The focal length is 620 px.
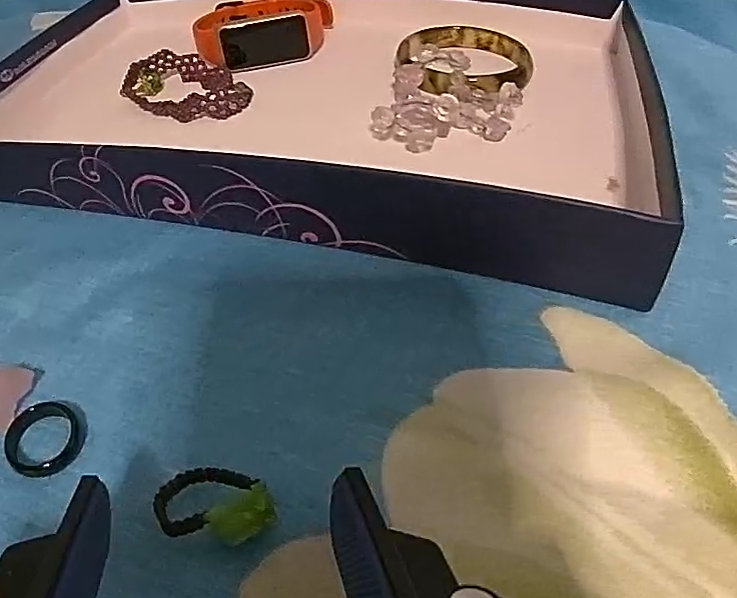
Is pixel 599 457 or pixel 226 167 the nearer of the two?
pixel 599 457

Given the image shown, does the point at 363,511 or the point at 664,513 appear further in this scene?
the point at 664,513

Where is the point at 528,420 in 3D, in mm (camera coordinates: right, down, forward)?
(39, 28, 142)

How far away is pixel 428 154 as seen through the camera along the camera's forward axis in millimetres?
218

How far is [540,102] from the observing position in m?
0.244

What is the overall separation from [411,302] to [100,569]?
10.6 cm

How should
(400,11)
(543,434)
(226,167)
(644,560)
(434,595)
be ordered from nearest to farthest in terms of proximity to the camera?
(434,595), (644,560), (543,434), (226,167), (400,11)

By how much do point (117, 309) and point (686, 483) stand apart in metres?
0.163

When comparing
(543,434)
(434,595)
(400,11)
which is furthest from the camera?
(400,11)

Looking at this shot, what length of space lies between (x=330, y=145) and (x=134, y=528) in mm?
154

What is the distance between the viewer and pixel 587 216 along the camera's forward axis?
150mm

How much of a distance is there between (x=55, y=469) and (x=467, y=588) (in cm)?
10.6

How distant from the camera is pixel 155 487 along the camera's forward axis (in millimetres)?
132

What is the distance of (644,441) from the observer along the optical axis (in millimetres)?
135

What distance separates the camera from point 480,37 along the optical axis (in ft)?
0.912

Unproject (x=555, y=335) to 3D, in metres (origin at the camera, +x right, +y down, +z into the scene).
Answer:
(0.051, 0.009, 0.161)

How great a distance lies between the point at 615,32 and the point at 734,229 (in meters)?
0.135

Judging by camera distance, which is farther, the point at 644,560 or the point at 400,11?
the point at 400,11

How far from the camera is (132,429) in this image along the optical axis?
14.3 centimetres

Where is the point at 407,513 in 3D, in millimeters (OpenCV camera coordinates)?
(10, 46, 128)

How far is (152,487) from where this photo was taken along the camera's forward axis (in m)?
0.132

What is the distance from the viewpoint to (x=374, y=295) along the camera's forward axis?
172 millimetres

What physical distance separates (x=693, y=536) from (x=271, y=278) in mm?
134
